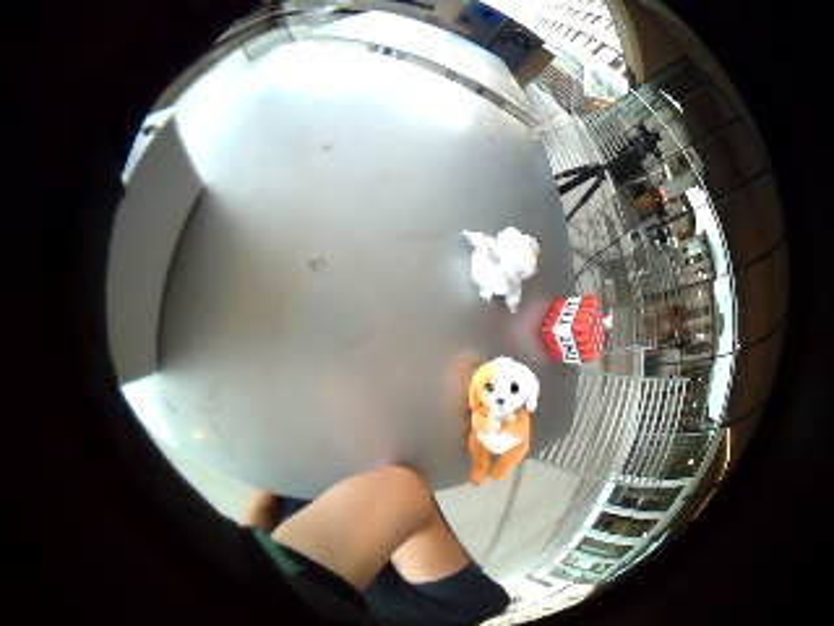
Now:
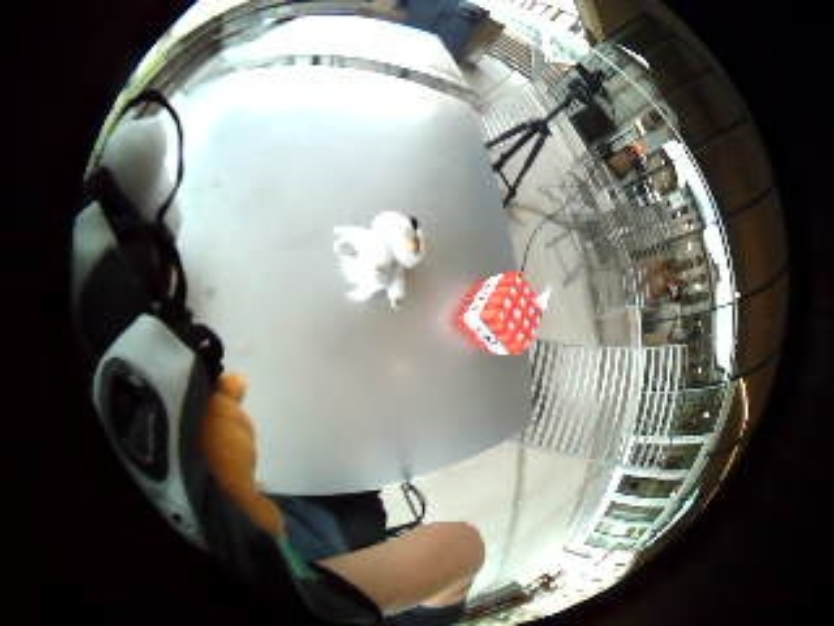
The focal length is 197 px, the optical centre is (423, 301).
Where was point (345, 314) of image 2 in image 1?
[468, 310]
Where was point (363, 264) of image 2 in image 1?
[498, 270]
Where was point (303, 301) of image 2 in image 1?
[433, 291]
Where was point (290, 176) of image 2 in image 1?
[418, 167]
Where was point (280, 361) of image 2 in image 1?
[401, 349]
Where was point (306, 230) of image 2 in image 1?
[437, 224]
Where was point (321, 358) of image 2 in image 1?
[442, 350]
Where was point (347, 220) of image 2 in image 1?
[470, 225]
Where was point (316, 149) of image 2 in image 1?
[438, 150]
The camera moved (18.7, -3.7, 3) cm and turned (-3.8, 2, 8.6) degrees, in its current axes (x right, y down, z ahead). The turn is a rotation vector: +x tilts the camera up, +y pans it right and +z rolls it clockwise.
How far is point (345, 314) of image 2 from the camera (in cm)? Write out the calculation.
Match in image 1: (468, 310)
Lens distortion: small
With the camera's turn undone = (468, 310) rotated by (3.8, -2, -8.6) degrees = (461, 291)
Shift in x = 461 - 345 = 116 px
Pixels from centre = 461 - 423 = 38 px
Depth = (focal length * move right - pixels from centre * move ahead) / shift = (197 * 18.7 - 38 * 3) / 116 = (3683.9 - 114) / 116 = 3569.9 / 116 = 30.8 cm
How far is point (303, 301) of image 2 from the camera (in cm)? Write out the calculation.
Match in image 1: (433, 291)
Lens distortion: too large to triangulate
Estimated depth: about 27.7 cm
